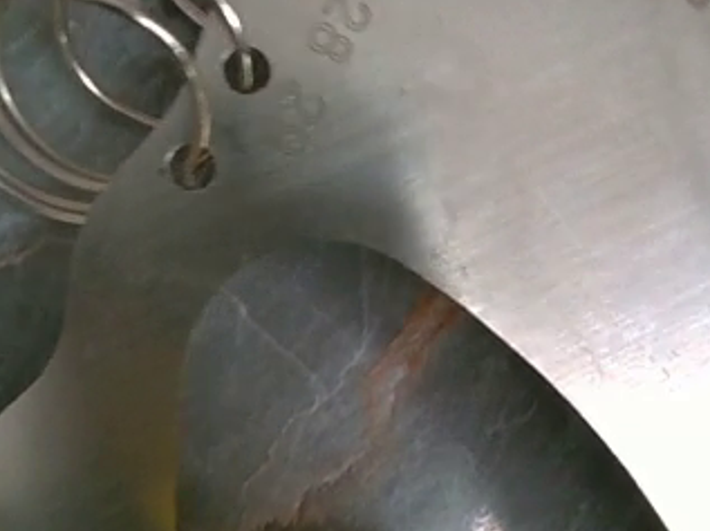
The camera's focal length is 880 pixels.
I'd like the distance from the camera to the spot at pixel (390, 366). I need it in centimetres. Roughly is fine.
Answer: About 10 centimetres.
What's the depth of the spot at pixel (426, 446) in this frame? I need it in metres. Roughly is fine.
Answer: About 0.10 metres.
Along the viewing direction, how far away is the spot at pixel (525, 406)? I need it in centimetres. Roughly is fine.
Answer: About 10 centimetres.
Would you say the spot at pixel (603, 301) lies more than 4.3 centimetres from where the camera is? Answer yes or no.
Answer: Yes.
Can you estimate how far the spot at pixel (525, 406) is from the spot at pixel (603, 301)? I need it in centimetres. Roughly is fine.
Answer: About 2 centimetres.
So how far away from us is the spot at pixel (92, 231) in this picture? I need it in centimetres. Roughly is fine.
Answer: About 8 centimetres.
